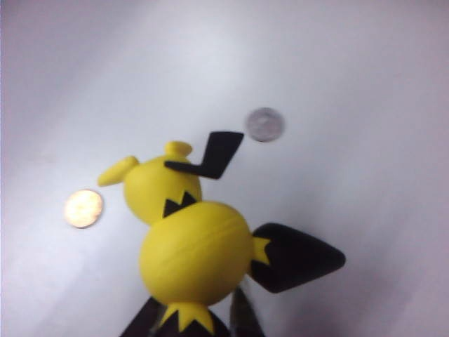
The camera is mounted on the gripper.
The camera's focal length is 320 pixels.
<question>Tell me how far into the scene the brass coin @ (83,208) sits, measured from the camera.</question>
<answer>around 16.7 centimeters</answer>
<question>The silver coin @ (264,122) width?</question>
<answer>around 1.9 centimeters</answer>
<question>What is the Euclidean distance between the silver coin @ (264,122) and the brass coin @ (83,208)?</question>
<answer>around 10.4 centimeters</answer>
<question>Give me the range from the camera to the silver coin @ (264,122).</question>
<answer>around 16.3 centimeters</answer>
